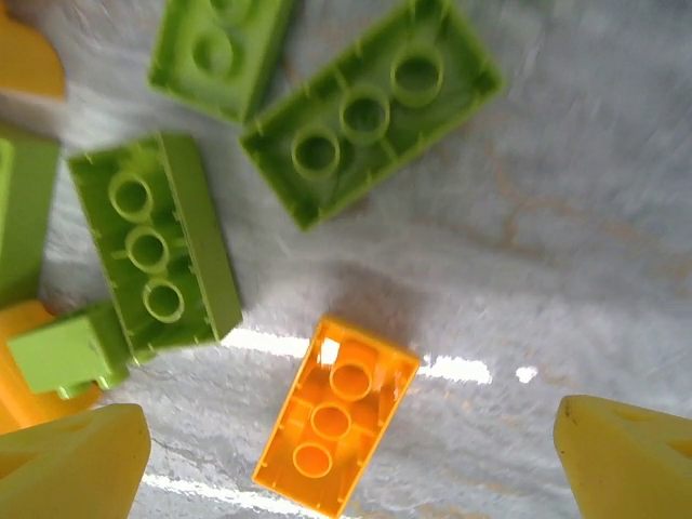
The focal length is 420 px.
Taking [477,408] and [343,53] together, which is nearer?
[343,53]

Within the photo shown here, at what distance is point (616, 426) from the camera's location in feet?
0.245

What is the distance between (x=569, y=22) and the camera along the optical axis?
0.115 m

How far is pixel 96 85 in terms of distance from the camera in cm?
13.9

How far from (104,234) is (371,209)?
8.2 cm

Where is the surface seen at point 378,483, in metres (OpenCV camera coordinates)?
(0.012, 0.084, 0.158)

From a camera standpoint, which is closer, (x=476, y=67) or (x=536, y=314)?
(x=476, y=67)

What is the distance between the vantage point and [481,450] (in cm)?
14.8

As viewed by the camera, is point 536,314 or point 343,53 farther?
point 536,314

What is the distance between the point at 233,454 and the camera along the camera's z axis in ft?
0.539

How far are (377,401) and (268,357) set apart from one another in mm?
42

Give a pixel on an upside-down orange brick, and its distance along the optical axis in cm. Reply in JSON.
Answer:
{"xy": [335, 427], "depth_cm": 13.5}

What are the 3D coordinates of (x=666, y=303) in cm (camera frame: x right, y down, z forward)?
(9.8, 1.3, 12.8)

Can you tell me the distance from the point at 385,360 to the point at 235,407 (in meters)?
0.064

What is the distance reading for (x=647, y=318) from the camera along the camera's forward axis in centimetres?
13.0

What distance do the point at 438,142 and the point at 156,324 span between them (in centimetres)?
10.6

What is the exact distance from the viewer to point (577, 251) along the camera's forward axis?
128 mm

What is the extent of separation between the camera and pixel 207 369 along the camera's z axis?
0.157 m
